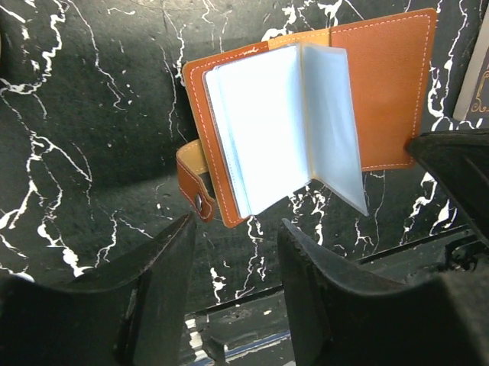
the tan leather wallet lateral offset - 0.090 metres to the right.
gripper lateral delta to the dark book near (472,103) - 0.190 metres to the right.
